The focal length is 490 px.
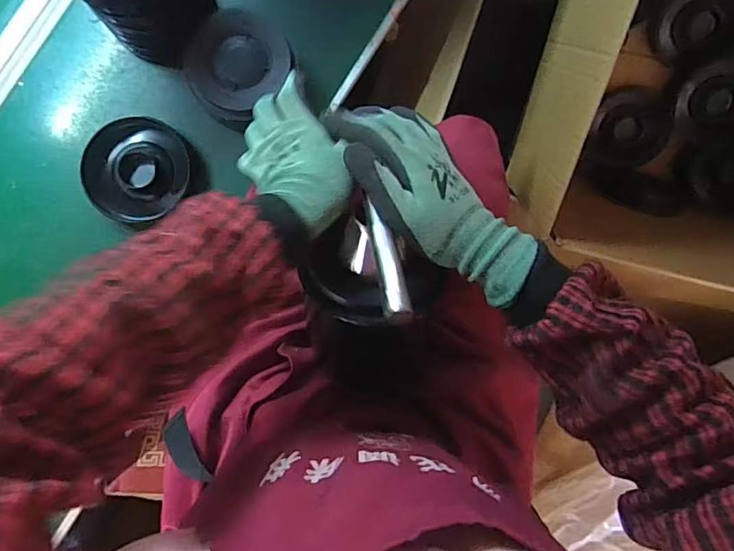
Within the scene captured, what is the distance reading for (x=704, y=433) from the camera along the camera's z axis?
0.325 metres

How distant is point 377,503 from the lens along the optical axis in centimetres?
27.2

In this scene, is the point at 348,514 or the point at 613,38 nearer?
the point at 348,514

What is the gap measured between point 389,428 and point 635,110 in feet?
2.003

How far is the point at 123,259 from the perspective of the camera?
289 millimetres

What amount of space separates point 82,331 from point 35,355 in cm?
2.2

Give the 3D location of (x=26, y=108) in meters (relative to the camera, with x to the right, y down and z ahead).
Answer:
(-0.408, -0.202, 0.565)

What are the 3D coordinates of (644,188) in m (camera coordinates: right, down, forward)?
(0.432, -0.140, 0.769)

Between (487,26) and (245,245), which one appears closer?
(245,245)

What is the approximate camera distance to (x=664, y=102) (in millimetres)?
718

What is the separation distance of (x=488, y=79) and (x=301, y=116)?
0.446 m

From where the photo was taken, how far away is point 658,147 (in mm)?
745

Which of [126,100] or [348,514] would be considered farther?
[126,100]

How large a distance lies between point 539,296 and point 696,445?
5.11 inches

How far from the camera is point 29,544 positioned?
0.663ft

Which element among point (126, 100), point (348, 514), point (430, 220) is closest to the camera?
point (348, 514)

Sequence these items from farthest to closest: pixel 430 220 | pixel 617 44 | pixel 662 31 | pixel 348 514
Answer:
pixel 662 31 → pixel 617 44 → pixel 430 220 → pixel 348 514

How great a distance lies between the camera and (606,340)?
0.337 meters

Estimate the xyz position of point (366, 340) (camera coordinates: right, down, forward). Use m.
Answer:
(-0.001, 0.061, 0.492)

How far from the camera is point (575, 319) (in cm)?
33.3

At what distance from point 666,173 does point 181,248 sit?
0.740m

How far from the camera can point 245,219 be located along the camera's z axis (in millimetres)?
310

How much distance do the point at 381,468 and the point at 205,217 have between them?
0.620 ft
